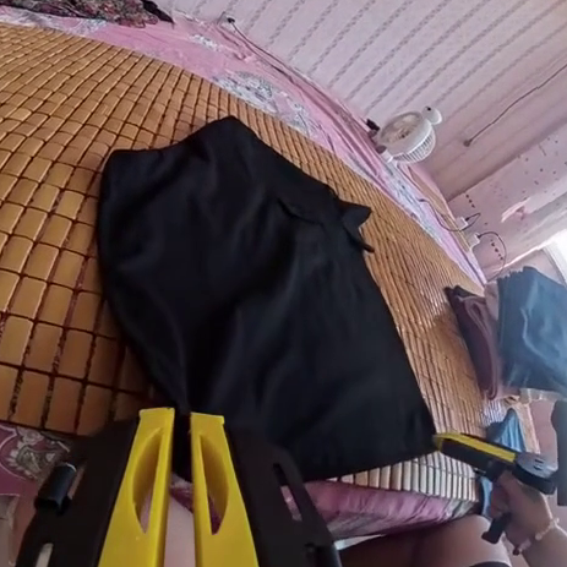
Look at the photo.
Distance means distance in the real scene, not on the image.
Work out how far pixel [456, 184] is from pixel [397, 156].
About 115.2 centimeters.
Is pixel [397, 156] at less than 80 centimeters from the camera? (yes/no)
No.
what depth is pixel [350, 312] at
About 48.2 centimeters.
